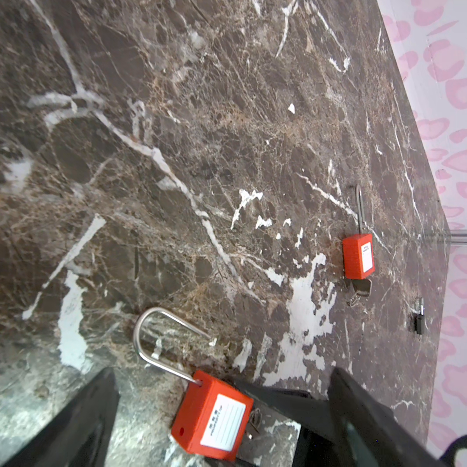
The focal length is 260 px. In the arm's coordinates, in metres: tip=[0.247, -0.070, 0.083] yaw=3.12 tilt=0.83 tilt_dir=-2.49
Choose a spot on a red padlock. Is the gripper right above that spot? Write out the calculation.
Red padlock: at (210, 422)
Spot straight below the gripper: (130, 329)
Gap right in the image ≈ 0.042 m
Gap up in the image ≈ -0.058 m
Image right, in the arm's axes = (cos(yaw), sin(yaw)) = (cos(3.12), sin(3.12)) = (-1.000, 0.022)
Image up, in the arm's axes = (-sin(yaw), cos(yaw)) = (-0.022, -1.000)
Move = gap right × image right + gap up × image up = 0.042 × (-1.000, 0.022) + (-0.058) × (-0.022, -1.000) = (-0.041, 0.059) m
Target = tip + move = (0.247, -0.070) + (-0.041, 0.059) = (0.206, -0.011) m
Distance to move = √((-0.041)² + 0.059²) = 0.072 m
Lined up (within 0.02 m)? 0.072 ≥ 0.02, so no
